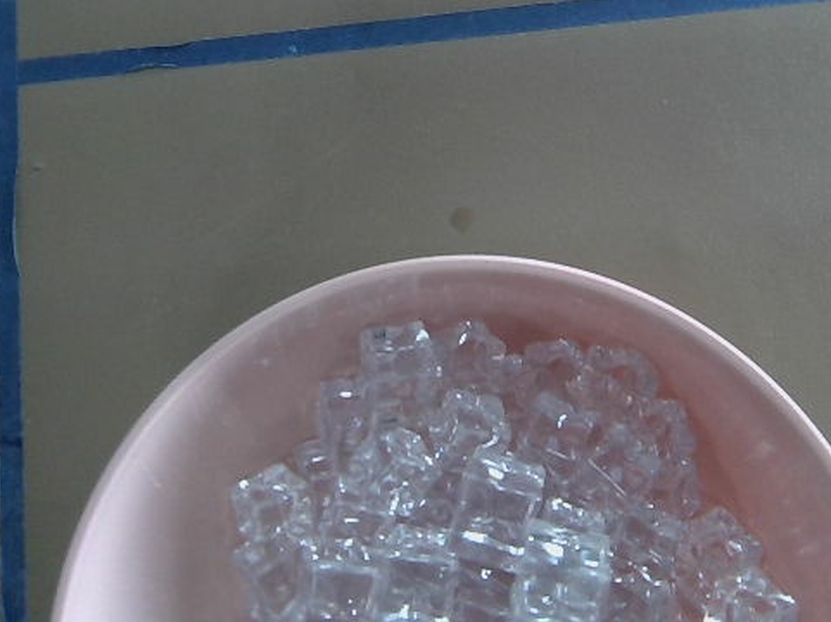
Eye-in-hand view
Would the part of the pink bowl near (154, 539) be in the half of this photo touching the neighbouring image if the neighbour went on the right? No
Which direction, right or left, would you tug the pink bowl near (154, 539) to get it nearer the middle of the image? Right
